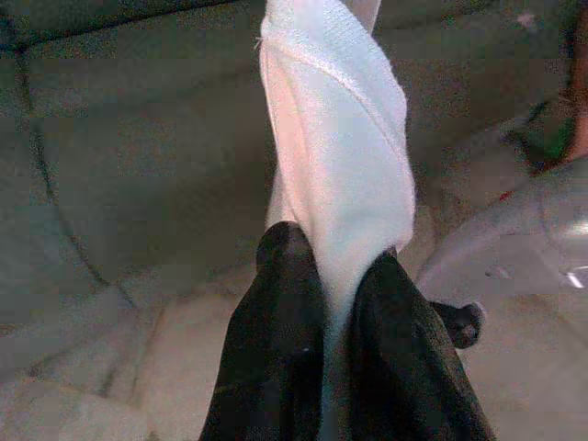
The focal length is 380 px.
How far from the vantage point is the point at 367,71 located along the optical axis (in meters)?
0.084

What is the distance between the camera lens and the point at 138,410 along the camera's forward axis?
67.8cm

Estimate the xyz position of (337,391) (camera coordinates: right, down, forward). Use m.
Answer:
(0.008, 0.032, 0.068)

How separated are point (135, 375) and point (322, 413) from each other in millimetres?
766

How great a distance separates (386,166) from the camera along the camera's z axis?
79 mm

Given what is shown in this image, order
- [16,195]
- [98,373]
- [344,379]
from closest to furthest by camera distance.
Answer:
[344,379] < [16,195] < [98,373]

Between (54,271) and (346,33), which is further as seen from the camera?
(54,271)

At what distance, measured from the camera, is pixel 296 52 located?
8.4cm

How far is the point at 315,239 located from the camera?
7.4 centimetres

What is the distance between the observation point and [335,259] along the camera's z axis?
70mm

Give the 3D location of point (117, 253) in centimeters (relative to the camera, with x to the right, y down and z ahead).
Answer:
(-23.2, 4.4, 48.2)

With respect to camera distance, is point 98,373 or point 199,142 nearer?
point 199,142

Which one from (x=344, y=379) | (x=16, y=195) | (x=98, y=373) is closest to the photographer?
(x=344, y=379)

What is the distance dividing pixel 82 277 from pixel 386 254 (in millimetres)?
499

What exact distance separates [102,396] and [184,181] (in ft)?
1.559

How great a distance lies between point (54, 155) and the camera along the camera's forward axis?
46.8cm

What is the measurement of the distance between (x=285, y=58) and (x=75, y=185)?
1.479ft

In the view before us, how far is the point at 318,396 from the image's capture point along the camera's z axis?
62mm

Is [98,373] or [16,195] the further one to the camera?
[98,373]

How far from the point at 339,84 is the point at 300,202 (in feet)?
0.089

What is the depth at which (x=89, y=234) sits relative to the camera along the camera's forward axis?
0.452m

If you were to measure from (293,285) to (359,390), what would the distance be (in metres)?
0.021

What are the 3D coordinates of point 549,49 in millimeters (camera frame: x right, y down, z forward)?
(596, -398, 860)
